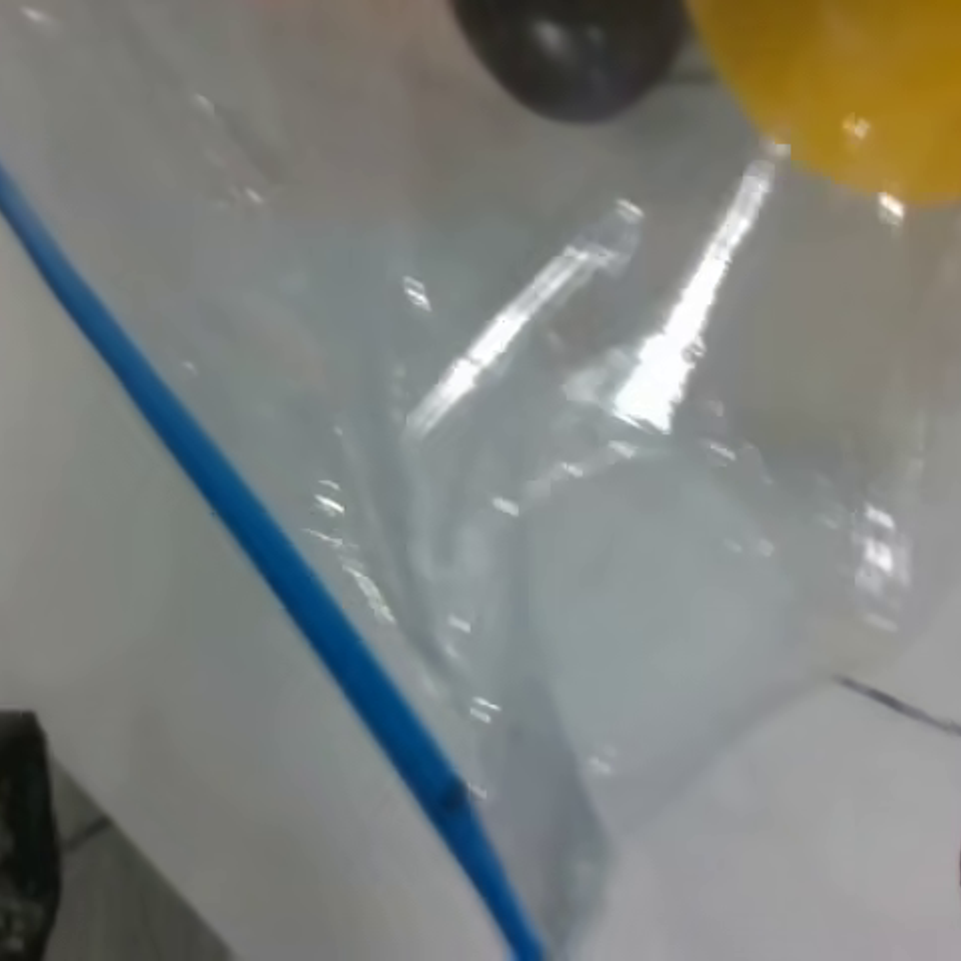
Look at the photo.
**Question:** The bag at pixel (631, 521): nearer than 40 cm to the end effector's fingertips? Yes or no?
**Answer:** yes

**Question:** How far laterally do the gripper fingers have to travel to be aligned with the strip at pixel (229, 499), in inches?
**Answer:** left: 3.0

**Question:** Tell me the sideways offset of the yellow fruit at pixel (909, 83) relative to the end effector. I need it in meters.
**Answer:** right: 0.070

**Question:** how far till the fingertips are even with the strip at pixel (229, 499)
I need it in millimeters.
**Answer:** 240

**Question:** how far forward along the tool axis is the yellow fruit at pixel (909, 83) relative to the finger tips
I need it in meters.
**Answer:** 0.115

